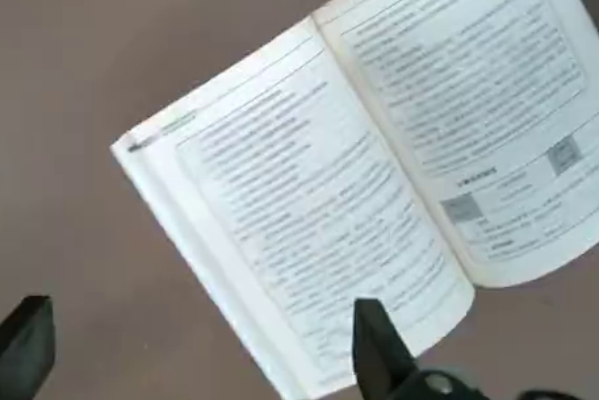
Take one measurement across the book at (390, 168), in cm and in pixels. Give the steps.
Physical span ≈ 31.8 cm
Edges: (206, 290), (597, 33)
Span in pixels = √((597 - 206)² + (290 - 33)²) = 468 px
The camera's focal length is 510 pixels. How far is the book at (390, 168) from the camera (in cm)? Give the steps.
Distance = focal length · physical span / span in pixels = 510 · 31.8 / 468 = 34.7 cm
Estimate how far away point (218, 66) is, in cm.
35.4
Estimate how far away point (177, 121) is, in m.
0.328
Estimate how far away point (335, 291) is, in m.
0.353
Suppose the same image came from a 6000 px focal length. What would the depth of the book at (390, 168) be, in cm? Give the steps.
Distance = focal length · physical span / span in pixels = 6000 · 31.8 / 468 = 407.7 cm
